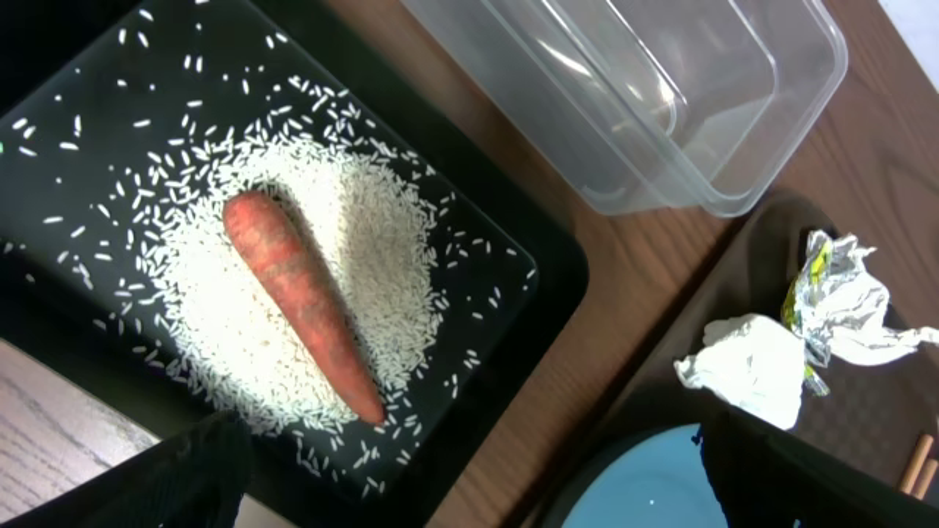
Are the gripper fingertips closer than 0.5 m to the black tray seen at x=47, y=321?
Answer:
yes
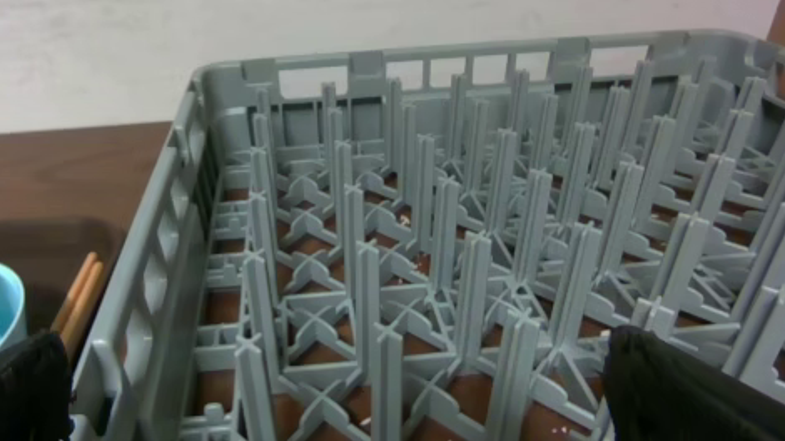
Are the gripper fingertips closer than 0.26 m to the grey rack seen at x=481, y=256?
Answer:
yes
